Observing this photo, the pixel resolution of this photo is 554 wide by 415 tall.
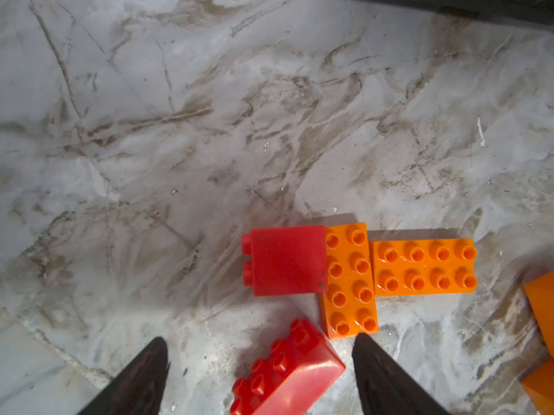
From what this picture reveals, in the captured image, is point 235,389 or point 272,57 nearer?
point 235,389

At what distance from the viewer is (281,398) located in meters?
0.114

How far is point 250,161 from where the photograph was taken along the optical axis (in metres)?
0.149

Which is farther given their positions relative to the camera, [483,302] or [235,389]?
[483,302]

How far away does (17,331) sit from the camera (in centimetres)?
12.6

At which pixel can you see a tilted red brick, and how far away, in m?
[290, 377], 0.115 m

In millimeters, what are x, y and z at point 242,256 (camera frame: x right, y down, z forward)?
(-23, 29, 145)

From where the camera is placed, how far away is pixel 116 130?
140mm

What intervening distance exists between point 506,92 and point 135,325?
0.281m

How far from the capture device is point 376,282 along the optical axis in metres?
0.145

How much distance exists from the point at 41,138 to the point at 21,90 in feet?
0.099

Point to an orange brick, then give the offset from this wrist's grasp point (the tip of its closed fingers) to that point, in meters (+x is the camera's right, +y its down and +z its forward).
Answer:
(350,280), offset (0.052, -0.014, 0.051)

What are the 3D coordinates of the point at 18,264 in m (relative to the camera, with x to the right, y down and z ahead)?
(-0.159, 0.032, 0.128)

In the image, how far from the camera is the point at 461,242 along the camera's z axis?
153 millimetres

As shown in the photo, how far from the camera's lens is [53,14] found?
13.9cm

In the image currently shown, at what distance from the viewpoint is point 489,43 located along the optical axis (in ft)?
0.567

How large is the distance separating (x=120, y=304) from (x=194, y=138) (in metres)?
0.107

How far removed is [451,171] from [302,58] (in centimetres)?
12.1
